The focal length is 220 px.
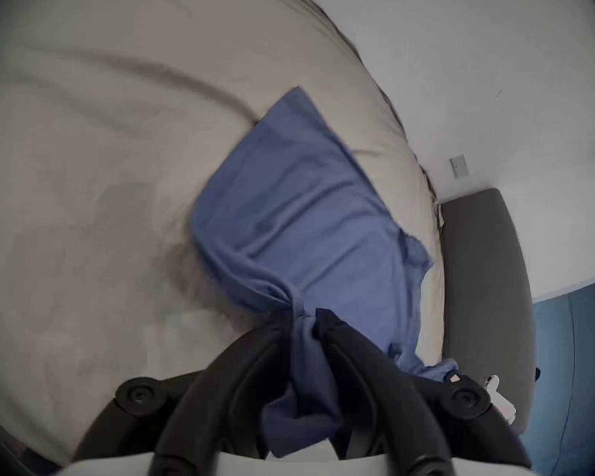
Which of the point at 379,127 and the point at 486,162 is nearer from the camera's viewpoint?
the point at 379,127

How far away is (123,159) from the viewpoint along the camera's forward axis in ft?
0.49

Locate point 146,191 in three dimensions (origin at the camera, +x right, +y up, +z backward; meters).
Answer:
(-0.142, 0.040, -0.167)

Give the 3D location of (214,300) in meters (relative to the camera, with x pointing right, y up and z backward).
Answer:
(-0.077, -0.060, -0.190)

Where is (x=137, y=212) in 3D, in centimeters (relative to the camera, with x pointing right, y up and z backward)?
(-14.4, 2.0, -15.9)

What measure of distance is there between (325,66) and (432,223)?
957 mm

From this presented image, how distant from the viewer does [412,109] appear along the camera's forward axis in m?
0.95

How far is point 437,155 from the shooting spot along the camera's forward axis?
3.610 feet

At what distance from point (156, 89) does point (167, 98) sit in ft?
0.06

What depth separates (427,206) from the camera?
1.03m

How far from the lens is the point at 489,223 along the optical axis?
0.97 m

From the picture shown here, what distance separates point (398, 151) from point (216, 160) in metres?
0.85

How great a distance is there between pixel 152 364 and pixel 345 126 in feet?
1.89

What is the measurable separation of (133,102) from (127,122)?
0.03 m

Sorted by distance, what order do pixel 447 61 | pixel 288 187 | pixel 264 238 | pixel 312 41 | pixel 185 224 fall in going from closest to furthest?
pixel 185 224
pixel 264 238
pixel 288 187
pixel 312 41
pixel 447 61

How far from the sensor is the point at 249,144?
0.840 feet

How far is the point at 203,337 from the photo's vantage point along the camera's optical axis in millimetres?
183

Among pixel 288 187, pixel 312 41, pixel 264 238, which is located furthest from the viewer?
pixel 312 41

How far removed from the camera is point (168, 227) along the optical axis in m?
0.18

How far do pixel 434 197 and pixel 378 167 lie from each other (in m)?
1.01

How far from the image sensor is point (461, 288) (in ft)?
3.00

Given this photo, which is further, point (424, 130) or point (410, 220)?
point (424, 130)

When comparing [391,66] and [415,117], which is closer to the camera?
[391,66]
